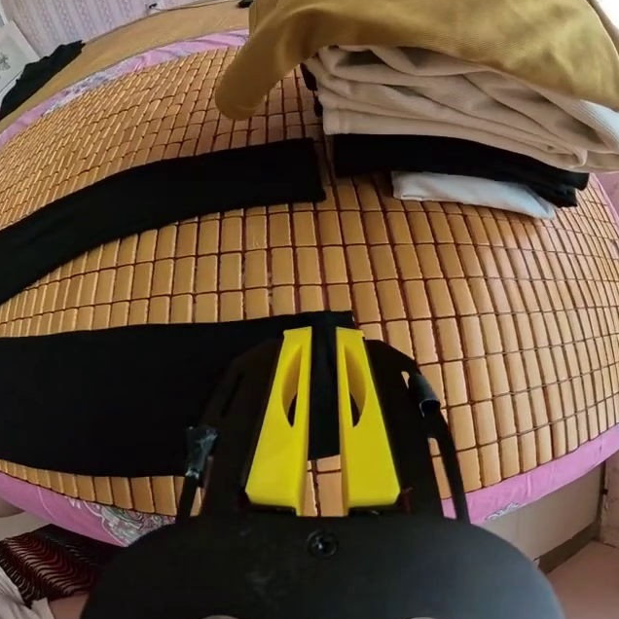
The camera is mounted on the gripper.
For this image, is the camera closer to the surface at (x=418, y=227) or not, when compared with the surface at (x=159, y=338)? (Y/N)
N.
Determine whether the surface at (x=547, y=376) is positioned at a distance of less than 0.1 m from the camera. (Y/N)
N.
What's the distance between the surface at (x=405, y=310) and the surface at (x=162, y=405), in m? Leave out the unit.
0.204
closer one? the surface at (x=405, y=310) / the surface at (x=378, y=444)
surface at (x=378, y=444)
